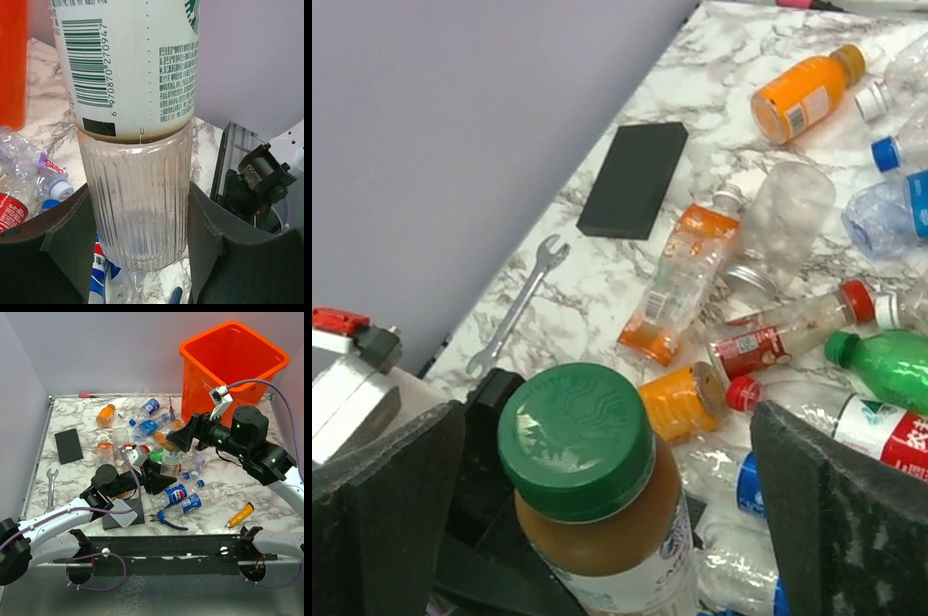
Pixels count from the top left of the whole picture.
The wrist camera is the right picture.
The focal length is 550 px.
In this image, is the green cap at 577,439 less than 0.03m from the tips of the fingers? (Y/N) Y
